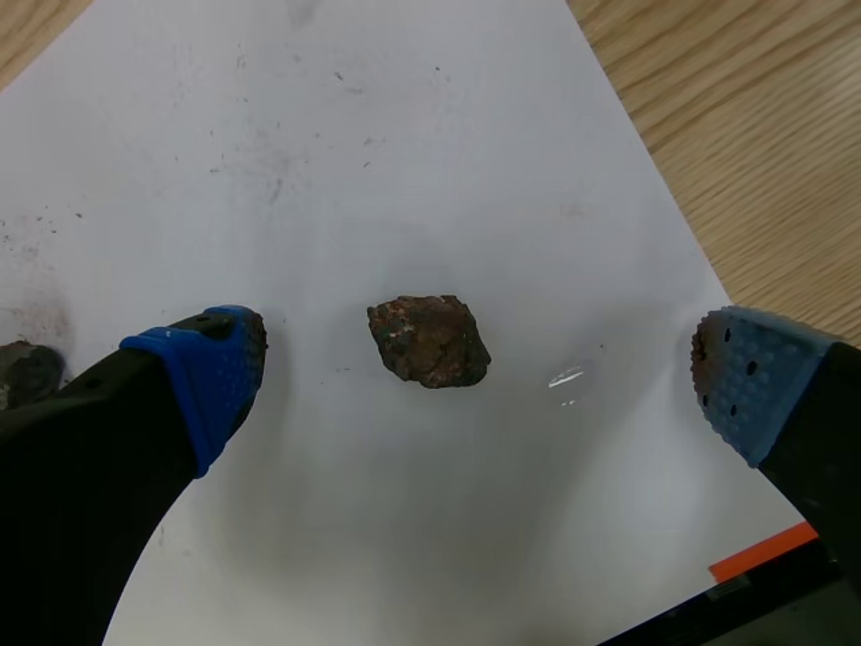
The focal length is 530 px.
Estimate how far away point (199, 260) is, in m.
0.117
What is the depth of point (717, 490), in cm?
14.1
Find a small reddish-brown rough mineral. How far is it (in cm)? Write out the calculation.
Pixel: (427, 341)
Edges: (376, 343), (481, 340)
Size in pixels = √((481 − 376)² + (343 − 340)²) = 105 px
Real size ≈ 2.2 cm
Depth = focal length × real size ÷ size in pixels = 530 × 2.2 ÷ 105 = 11.1 cm
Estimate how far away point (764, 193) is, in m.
0.112
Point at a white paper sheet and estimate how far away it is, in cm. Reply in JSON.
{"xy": [405, 135], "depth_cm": 10.7}
